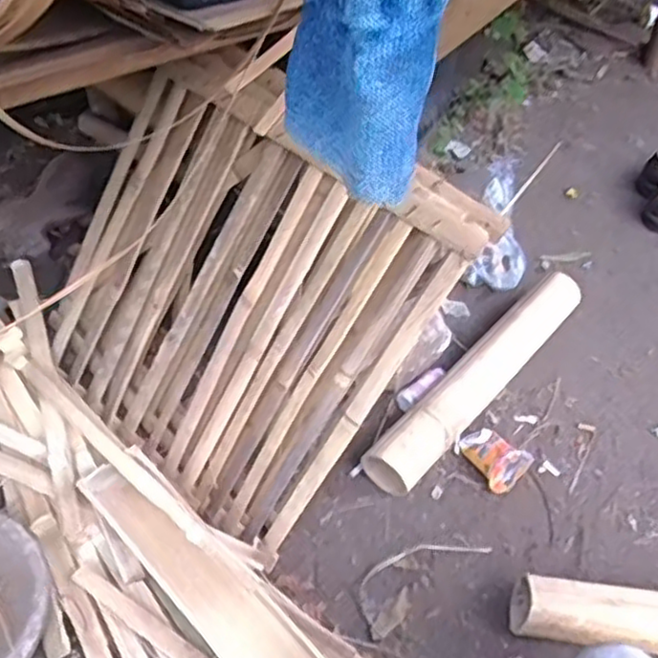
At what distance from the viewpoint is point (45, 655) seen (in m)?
0.81

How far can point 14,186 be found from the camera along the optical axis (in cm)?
134.1

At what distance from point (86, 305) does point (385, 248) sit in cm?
49.2

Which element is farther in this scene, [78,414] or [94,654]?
[78,414]

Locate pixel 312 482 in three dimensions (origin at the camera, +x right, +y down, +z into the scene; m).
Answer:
(-0.020, 0.183, 0.850)

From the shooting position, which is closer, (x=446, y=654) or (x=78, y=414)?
(x=446, y=654)

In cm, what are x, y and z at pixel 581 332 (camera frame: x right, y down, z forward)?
(42.0, 0.6, 119.2)

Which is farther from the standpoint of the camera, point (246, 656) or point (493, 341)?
point (493, 341)

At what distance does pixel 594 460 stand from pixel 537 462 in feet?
0.31

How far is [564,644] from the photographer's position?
83.4 centimetres

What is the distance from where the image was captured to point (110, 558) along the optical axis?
856mm

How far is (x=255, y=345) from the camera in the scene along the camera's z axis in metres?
0.87

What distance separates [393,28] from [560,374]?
99.4cm

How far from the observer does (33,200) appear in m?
1.17

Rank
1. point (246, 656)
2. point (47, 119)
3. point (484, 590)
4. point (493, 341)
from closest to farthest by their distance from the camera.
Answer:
point (246, 656) < point (484, 590) < point (493, 341) < point (47, 119)

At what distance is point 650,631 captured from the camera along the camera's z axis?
2.719ft

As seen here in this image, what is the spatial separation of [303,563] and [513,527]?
0.945ft

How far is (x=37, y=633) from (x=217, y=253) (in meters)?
0.48

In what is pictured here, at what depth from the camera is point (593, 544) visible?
0.97 metres

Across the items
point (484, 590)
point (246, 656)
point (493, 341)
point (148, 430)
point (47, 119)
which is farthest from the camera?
point (47, 119)

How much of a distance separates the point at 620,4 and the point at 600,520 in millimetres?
1492

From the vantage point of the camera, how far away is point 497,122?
1.55 metres

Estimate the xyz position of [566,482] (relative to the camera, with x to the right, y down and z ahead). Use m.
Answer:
(0.337, 0.218, 1.014)
